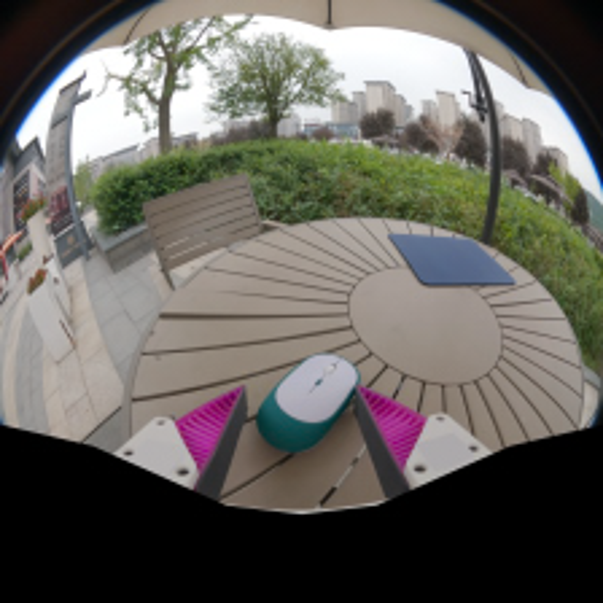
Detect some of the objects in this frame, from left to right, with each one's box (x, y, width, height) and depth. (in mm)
- brown slatted chair: [143, 175, 134, 113], 811 mm
- teal and white mouse: [256, 355, 105, 97], 161 mm
- blue mouse pad: [388, 234, 126, 51], 393 mm

